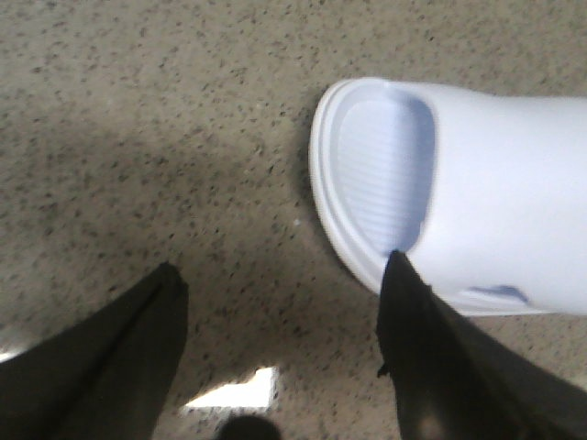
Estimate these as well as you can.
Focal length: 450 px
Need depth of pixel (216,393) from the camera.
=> 7.1 in.
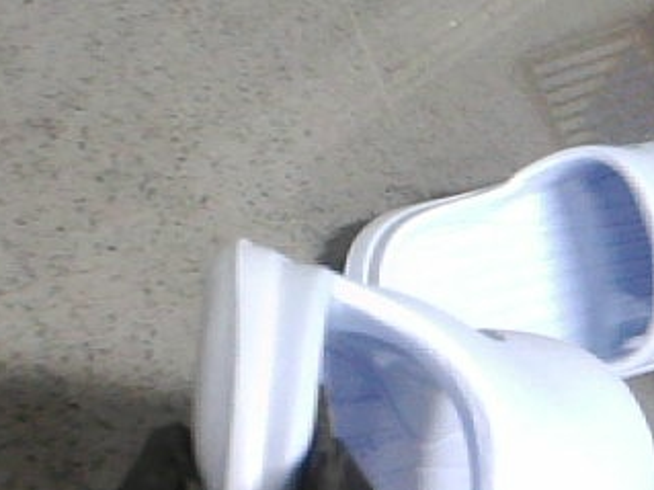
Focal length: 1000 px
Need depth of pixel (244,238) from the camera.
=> 14.6 in.
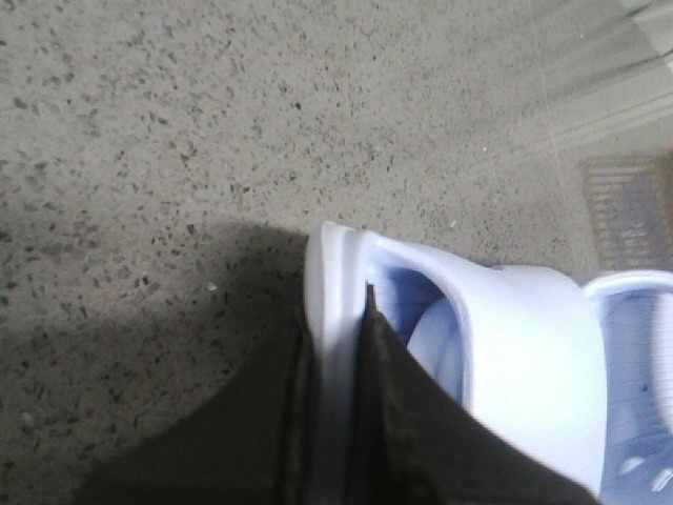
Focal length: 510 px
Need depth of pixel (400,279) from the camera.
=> 6.9 in.
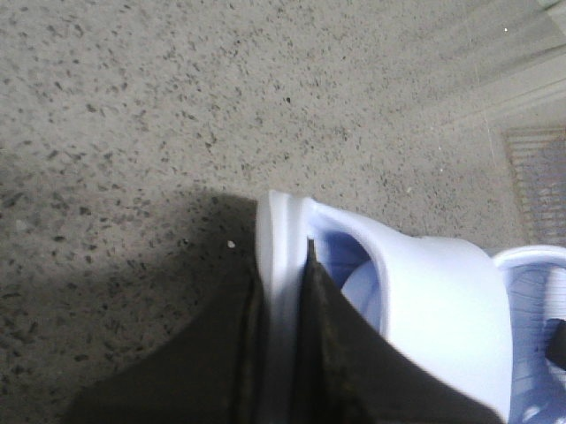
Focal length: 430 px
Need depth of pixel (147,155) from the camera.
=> 6.1 in.
